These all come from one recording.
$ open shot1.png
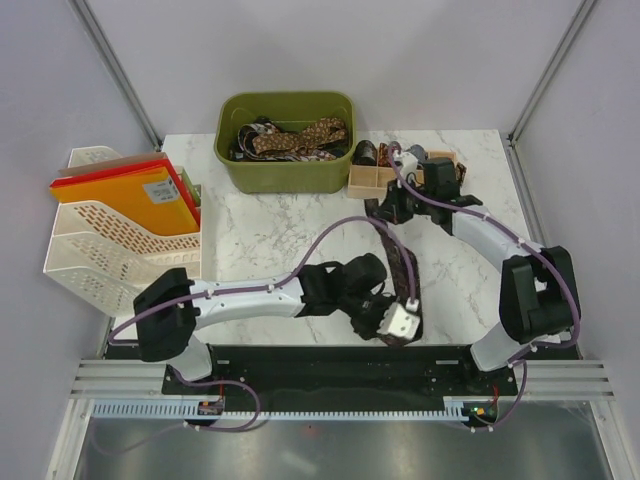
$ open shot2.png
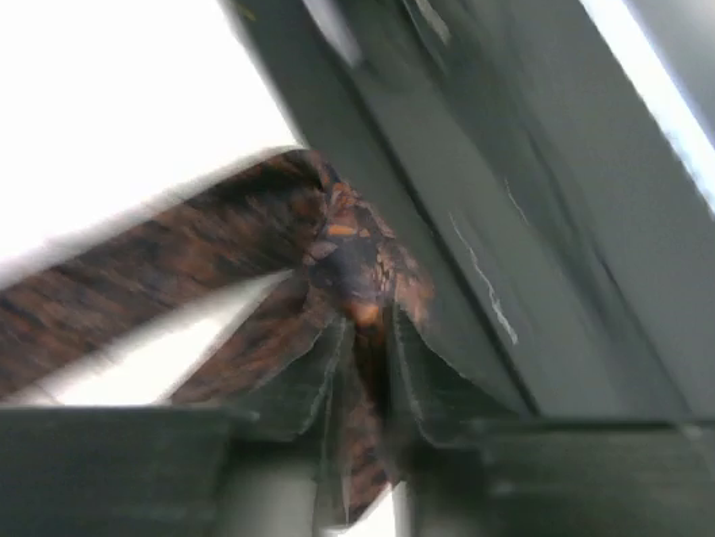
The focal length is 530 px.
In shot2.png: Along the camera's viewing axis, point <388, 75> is 10.5in out.
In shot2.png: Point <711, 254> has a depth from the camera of 9.5in.
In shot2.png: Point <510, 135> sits 10.1in from the camera.
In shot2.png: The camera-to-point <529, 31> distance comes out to 10.1in.
